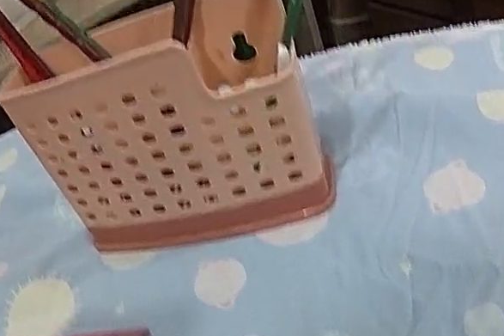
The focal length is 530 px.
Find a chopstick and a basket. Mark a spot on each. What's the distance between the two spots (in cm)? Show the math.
Chopstick: at (33, 67), depth ~ 35.3 cm
Basket: at (161, 161), depth ~ 33.3 cm
Gap across the image ~ 12.0 cm
Depth gap = 35.3 - 33.3 = 2.0 cm
Distance = sqrt(gap across the image**2 + depth gap**2) = sqrt(12.0**2 + 2.0**2) = 12.2 cm
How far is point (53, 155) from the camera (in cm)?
35.1
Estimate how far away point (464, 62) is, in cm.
38.3
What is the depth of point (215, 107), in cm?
29.9
